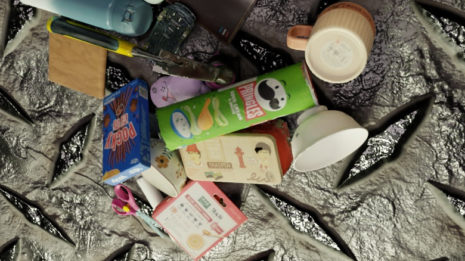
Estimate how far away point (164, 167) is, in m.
0.884
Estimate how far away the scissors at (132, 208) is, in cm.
100.1
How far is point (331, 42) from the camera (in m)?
0.692
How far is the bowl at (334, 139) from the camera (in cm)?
80.5
